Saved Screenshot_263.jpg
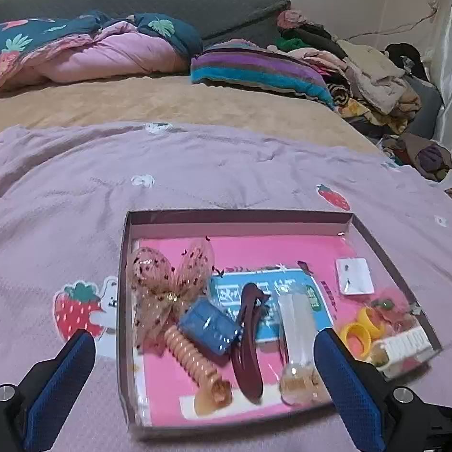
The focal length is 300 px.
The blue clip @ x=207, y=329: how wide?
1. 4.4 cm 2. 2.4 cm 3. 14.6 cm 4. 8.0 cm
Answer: 1. 4.4 cm
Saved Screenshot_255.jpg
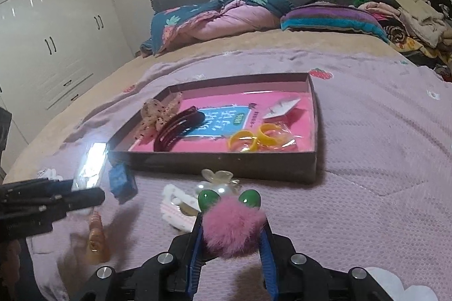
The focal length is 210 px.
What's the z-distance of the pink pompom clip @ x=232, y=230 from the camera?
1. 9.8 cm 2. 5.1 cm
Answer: 1. 9.8 cm
